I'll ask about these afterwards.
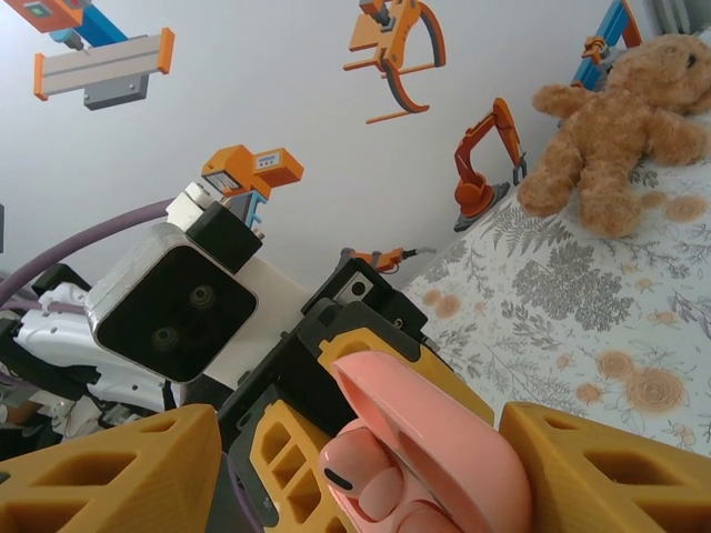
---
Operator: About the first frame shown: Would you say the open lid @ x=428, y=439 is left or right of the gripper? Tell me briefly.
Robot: My answer: right.
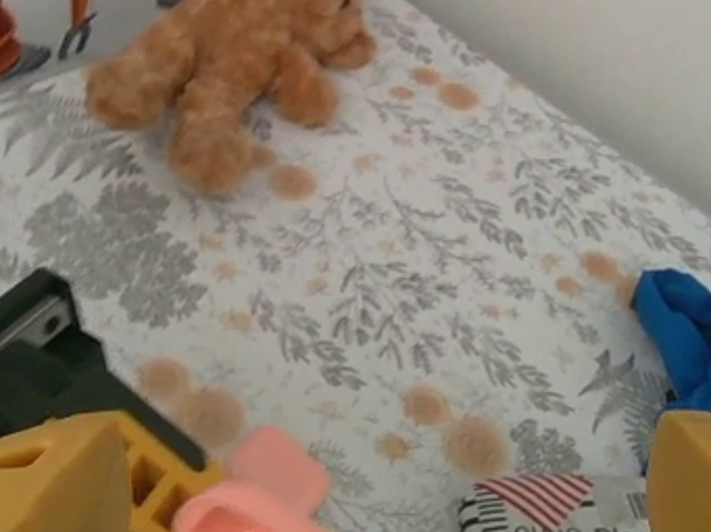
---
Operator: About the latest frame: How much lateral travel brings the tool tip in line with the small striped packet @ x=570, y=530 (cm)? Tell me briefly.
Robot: 10.6 cm to the right or so.
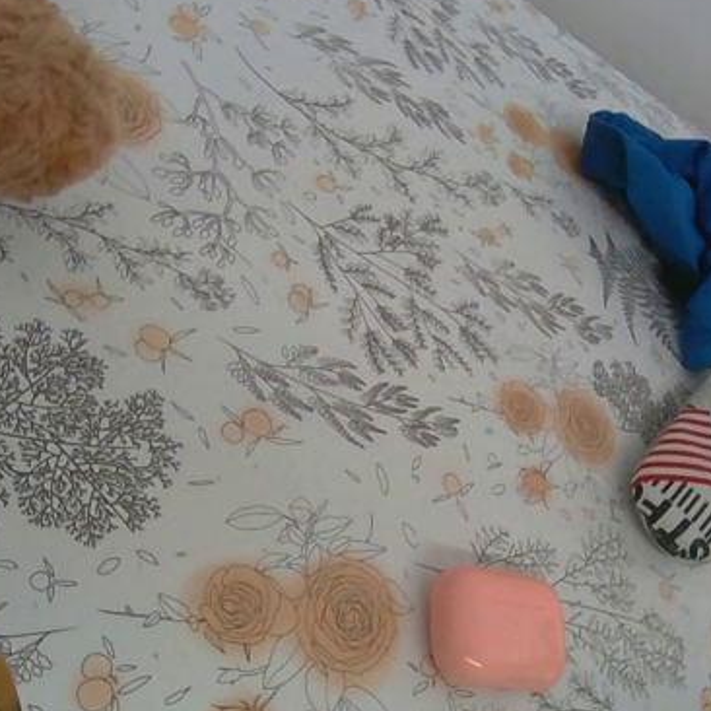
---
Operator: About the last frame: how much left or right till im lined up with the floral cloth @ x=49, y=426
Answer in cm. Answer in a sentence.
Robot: It's 10.6 cm to the left.
